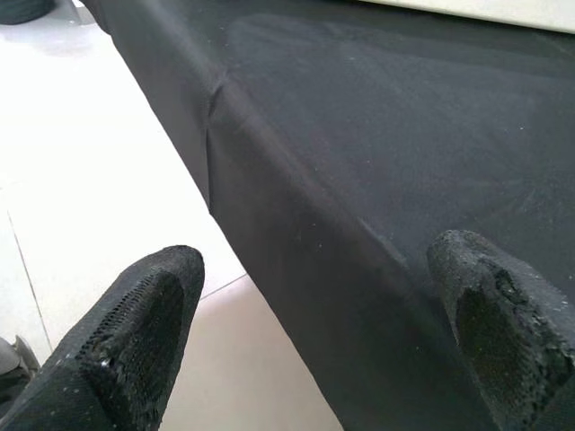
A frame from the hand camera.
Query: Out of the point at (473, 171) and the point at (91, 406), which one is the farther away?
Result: That would be the point at (473, 171).
